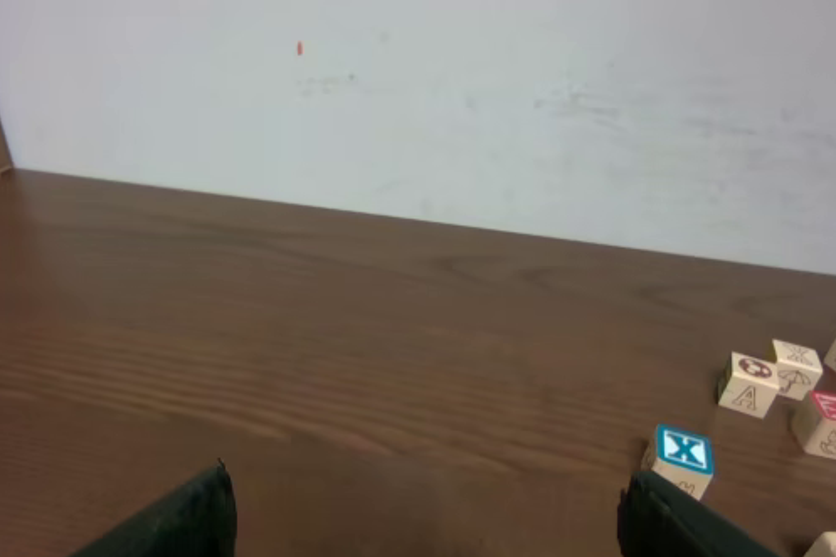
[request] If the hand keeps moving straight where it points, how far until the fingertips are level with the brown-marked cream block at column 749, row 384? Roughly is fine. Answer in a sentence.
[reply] Depth-wise, along the approach, the brown-marked cream block at column 749, row 384 lies in front of the fingers by 24 cm.
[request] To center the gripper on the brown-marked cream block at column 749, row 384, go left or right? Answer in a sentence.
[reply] In the photo, the brown-marked cream block at column 749, row 384 is found to the right of the gripper.
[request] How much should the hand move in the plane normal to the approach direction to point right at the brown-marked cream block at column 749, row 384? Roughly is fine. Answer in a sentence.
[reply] To center the brown-marked cream block at column 749, row 384 on the tool axis, the gripper moves 22 cm to the right and 14 cm down.
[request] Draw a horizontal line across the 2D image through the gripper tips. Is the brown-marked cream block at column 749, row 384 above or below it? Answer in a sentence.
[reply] The brown-marked cream block at column 749, row 384 appears above the gripper tips in the 2D image.
